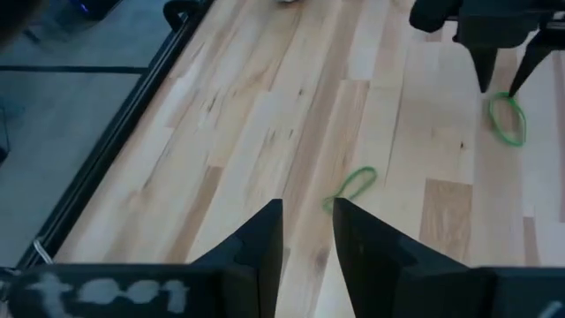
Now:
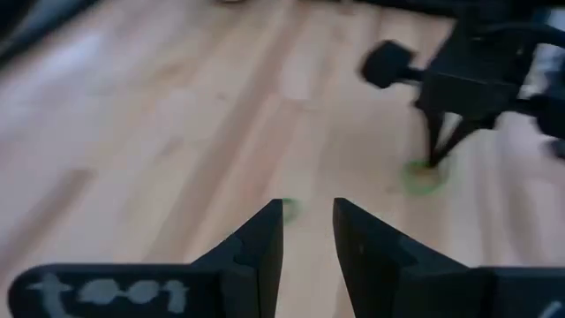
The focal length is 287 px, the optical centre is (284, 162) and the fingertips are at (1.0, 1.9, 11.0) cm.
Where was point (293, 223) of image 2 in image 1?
[374, 187]
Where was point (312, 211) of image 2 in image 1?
[388, 176]
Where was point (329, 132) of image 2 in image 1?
[398, 101]
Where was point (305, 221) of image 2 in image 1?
[384, 185]
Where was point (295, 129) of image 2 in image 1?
[367, 107]
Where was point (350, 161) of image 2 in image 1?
[420, 125]
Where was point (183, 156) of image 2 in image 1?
[280, 147]
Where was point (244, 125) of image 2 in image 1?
[323, 113]
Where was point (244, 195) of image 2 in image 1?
[332, 170]
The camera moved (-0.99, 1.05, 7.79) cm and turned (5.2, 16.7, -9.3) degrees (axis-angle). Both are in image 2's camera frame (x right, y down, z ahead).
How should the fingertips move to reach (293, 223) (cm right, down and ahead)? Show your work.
Match in image 1: (374, 187)
Lens distortion: small, but the parallax is too slight for a reliable depth
Estimated depth ≈ 27.9 cm
Right of the camera = (x - centre x) * depth / focal length = (293 - 284) * 27.9 / 287 = 0.9 cm
Down from the camera = (y - centre y) * depth / focal length = (223 - 162) * 27.9 / 287 = 5.9 cm
From the fingertips = (right, down, depth) - fingertips = (0.9, 5.9, 27.9) - (1.0, 1.9, 11.0) = (-0.1, 4.0, 16.9) cm
Between the fingers? no
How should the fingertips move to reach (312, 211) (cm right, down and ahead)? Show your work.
Match in image 1: (388, 176)
Lens distortion: small, but the parallax is too slight for a reliable depth
Estimated depth ≈ 28.6 cm
Right of the camera = (x - centre x) * depth / focal length = (312 - 284) * 28.6 / 287 = 2.8 cm
Down from the camera = (y - centre y) * depth / focal length = (211 - 162) * 28.6 / 287 = 4.9 cm
From the fingertips = (right, down, depth) - fingertips = (2.8, 4.9, 28.6) - (1.0, 1.9, 11.0) = (1.8, 3.0, 17.6) cm
Between the fingers? no
